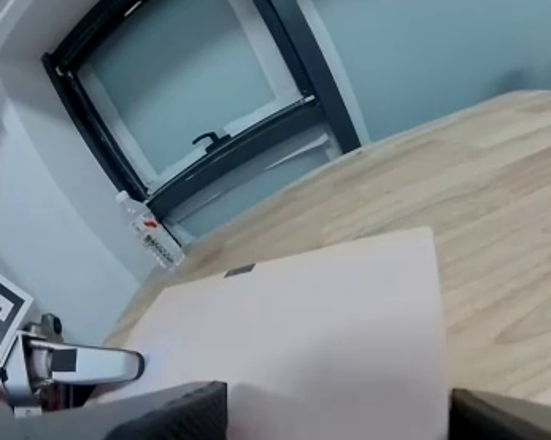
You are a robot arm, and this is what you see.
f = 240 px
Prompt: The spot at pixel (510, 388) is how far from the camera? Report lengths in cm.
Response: approximately 6.4 centimetres

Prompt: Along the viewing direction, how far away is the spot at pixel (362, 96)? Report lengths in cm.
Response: approximately 91.7 centimetres

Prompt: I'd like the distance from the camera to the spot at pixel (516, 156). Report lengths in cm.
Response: approximately 22.6 centimetres

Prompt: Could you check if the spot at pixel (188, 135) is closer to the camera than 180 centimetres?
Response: yes

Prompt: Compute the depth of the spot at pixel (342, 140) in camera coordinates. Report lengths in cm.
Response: approximately 90.2 centimetres

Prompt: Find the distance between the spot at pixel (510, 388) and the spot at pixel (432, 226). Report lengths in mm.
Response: approximately 171 millimetres

